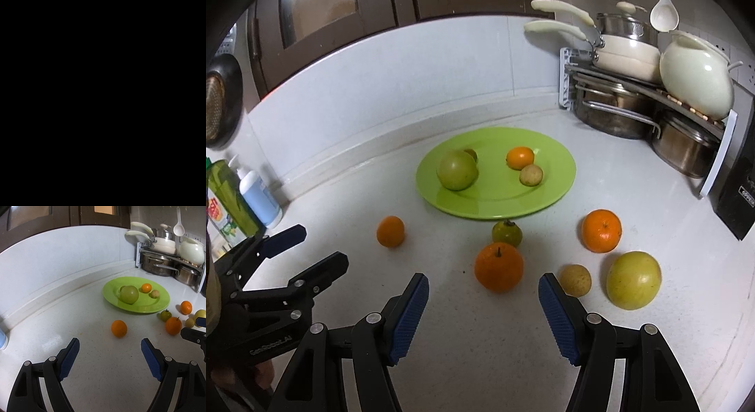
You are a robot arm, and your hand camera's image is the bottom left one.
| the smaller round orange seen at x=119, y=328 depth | 18.0 centimeters |
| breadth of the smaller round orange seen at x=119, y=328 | 3.5 centimeters |
